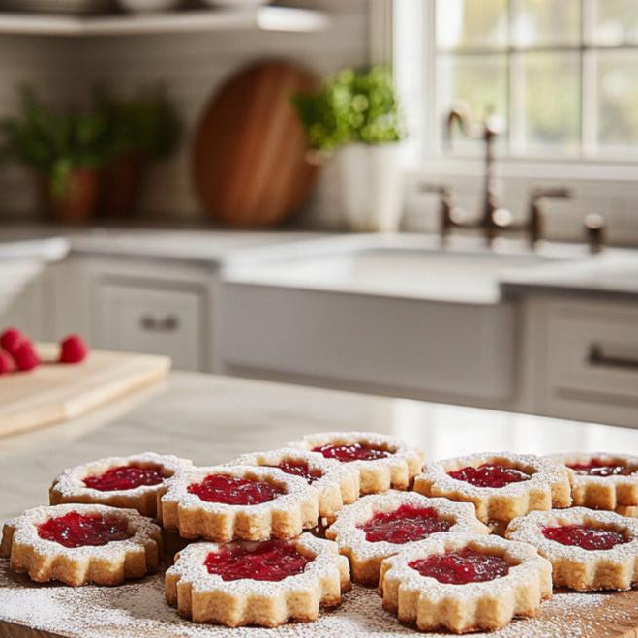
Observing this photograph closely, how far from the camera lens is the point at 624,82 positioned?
12.5 feet

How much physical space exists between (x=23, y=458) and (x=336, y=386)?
1.70 meters

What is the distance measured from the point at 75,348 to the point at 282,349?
130cm

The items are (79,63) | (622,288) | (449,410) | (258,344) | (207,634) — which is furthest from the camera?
(79,63)

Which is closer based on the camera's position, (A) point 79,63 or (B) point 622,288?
(B) point 622,288

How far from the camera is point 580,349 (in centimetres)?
292

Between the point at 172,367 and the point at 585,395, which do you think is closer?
the point at 585,395

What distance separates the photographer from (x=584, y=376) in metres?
2.92

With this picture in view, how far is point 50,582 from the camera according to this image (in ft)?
3.78

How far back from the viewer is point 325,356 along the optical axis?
10.8 ft

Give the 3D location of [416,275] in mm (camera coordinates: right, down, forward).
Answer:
(280, -125, 3854)

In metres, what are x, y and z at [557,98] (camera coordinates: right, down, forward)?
(0.70, -0.65, 3.94)

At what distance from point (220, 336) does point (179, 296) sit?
18 cm

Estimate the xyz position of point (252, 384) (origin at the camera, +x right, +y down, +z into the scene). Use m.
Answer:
(-0.10, 0.10, 2.07)

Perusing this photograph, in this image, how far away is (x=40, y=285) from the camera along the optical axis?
12.4ft

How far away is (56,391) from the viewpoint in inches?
74.9

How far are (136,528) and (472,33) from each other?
3.14 metres

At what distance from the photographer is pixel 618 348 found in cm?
288

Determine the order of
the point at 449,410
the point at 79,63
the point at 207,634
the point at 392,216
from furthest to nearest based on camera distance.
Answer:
1. the point at 79,63
2. the point at 392,216
3. the point at 449,410
4. the point at 207,634

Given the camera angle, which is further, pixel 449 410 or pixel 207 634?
pixel 449 410

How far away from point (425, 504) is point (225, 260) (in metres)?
2.28

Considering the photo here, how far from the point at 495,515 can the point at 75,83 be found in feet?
12.9

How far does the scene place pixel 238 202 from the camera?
4276mm
